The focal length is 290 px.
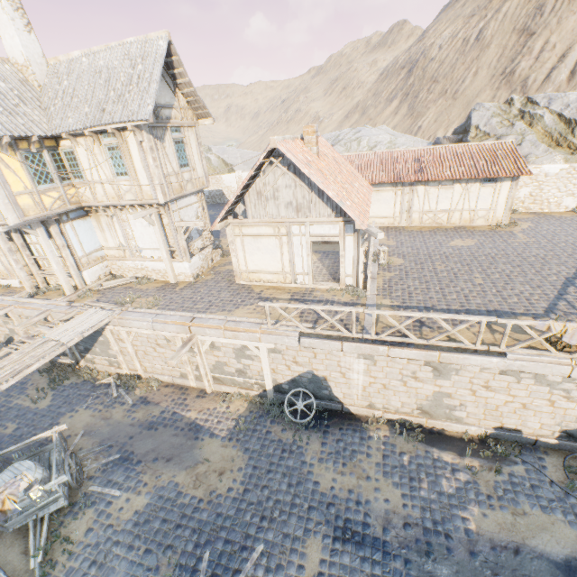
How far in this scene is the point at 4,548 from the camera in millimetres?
7988

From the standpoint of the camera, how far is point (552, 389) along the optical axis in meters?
8.21

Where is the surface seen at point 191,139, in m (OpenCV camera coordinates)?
(-4.73, -7.29, 14.09)

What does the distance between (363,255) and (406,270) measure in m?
2.66

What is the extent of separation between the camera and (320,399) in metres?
11.0

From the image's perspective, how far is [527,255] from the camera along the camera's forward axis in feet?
45.2

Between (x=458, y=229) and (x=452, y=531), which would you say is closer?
(x=452, y=531)

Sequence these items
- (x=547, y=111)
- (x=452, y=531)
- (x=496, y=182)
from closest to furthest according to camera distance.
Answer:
(x=452, y=531) < (x=496, y=182) < (x=547, y=111)

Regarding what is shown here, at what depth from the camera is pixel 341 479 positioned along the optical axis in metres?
8.79

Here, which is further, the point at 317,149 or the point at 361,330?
the point at 317,149

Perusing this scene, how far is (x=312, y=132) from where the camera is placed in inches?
459

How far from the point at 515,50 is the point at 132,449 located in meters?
64.1

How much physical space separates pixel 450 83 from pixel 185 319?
59.5m

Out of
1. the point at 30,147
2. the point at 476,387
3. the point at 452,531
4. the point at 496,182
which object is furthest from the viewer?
the point at 496,182

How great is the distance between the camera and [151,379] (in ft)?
43.7

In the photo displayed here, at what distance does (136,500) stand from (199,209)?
493 inches

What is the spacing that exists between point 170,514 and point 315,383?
5.84 m

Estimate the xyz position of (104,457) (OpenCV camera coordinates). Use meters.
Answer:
(-6.46, 5.92, 10.11)

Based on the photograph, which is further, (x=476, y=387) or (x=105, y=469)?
(x=105, y=469)

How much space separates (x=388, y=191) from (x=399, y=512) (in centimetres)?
1675

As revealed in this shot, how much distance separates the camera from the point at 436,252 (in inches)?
591

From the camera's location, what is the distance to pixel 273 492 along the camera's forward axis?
862 cm

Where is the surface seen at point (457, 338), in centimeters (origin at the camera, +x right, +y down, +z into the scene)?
(529, 157, 903)
